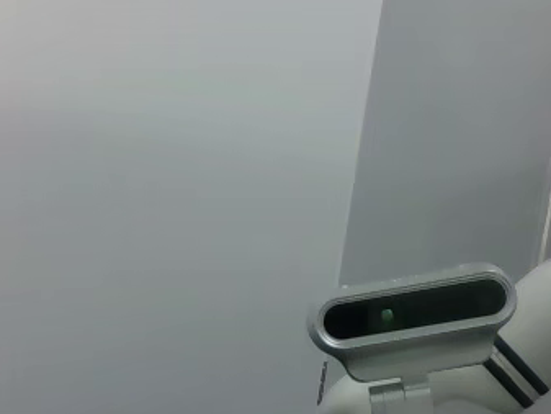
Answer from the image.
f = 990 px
(1) depth from camera for the point at (25, 226)
Solution: The range from the camera to the point at (25, 226) is 36.4 inches.
(2) Which is closer: the point at (133, 306), the point at (494, 49)?
Solution: Looking at the point at (133, 306) and the point at (494, 49), the camera sits closer to the point at (133, 306).
(3) camera to the point at (94, 130) distance pls
Solution: The picture puts the point at (94, 130) at a depth of 36.1 inches.
(4) What depth does the camera see the point at (7, 387) at?
Solution: The distance from the camera to the point at (7, 387) is 36.8 inches.
(5) For the log: distance between the point at (7, 387) and the point at (94, 130)?
Solution: The 3D distance between the point at (7, 387) and the point at (94, 130) comes to 10.3 inches.
(6) Can you measure the point at (496, 41) to the point at (25, 226)?
Solution: The point at (496, 41) and the point at (25, 226) sit about 28.7 inches from each other.
